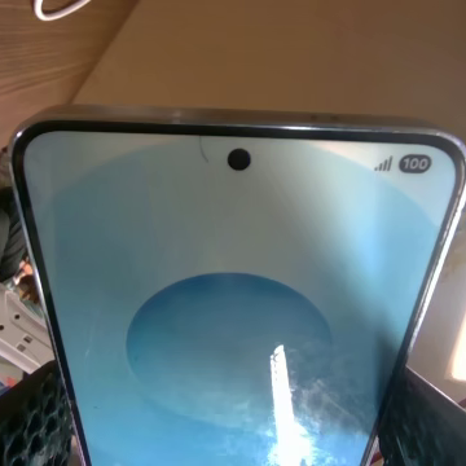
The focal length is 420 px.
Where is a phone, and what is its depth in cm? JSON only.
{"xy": [240, 232], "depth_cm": 7.0}
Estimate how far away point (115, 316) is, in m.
0.079
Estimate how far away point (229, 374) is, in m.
0.085
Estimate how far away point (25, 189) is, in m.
0.068
